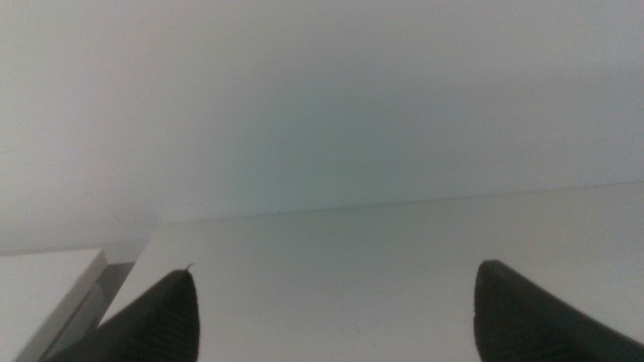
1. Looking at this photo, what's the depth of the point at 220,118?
60.1 cm.
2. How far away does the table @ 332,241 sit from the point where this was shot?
57.4 cm.
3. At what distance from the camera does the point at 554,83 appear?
61.0 cm.
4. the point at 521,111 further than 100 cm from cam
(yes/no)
No.
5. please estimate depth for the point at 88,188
63.0 cm.
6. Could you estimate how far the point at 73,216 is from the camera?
64.5 cm.
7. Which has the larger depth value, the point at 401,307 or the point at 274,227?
The point at 274,227.
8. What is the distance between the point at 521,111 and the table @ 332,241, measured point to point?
31.4 cm.
